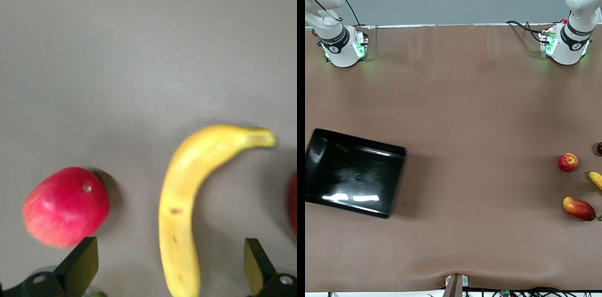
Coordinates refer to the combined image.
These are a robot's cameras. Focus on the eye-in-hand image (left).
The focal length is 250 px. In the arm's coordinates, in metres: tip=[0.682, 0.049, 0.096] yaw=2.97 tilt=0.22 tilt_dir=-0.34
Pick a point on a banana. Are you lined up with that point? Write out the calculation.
Banana: pixel (191, 205)
Spot straight below the gripper: (191, 219)
Gap right in the image ~ 0.000 m
Gap up in the image ~ 0.013 m
Image right, in the arm's axes = (cos(yaw), sin(yaw)) = (cos(2.97), sin(2.97)) = (-0.985, 0.171)
Image up, in the arm's axes = (-sin(yaw), cos(yaw)) = (-0.171, -0.985)
Move = gap right * image right + gap up * image up = 0.000 * (-0.985, 0.171) + 0.013 * (-0.171, -0.985) = (-0.002, -0.013) m
Goal = tip + move = (0.682, 0.049) + (-0.002, -0.013) = (0.680, 0.036) m
Length of the move = sqrt((-0.002)**2 + (-0.013)**2) = 0.013 m
Lined up (within 0.02 m)? 0.013 < 0.02, so yes
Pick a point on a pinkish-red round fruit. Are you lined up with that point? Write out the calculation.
Pinkish-red round fruit: pixel (65, 205)
Spot straight below the gripper: (191, 219)
Gap right in the image ~ -0.110 m
Gap up in the image ~ 0.016 m
Image right, in the arm's axes = (cos(yaw), sin(yaw)) = (cos(2.97), sin(2.97)) = (-0.985, 0.171)
Image up, in the arm's axes = (-sin(yaw), cos(yaw)) = (-0.171, -0.985)
Move = gap right * image right + gap up * image up = -0.110 * (-0.985, 0.171) + 0.016 * (-0.171, -0.985) = (0.106, -0.035) m
Goal = tip + move = (0.682, 0.049) + (0.106, -0.035) = (0.788, 0.014) m
Length of the move = sqrt(0.106**2 + (-0.035)**2) = 0.112 m
Lined up (within 0.02 m)? 0.112 >= 0.02, so no
